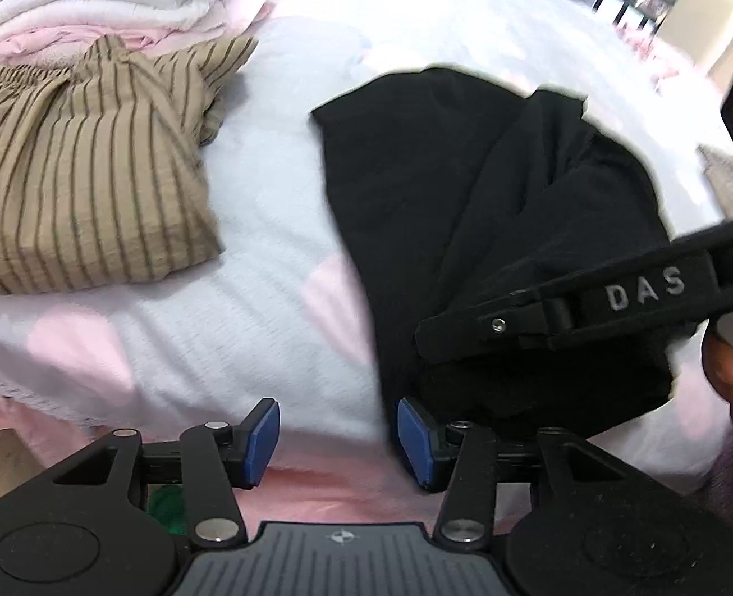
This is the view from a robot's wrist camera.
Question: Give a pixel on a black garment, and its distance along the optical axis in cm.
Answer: (480, 203), 26.0 cm

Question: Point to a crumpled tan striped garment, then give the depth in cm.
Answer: (53, 180), 16.0 cm

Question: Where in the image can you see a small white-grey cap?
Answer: not in this picture

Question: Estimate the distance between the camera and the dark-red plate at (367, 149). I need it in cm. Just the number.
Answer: dark-red plate not found

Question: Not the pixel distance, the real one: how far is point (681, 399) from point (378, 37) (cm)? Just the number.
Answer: 50.5

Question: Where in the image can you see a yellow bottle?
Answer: not found

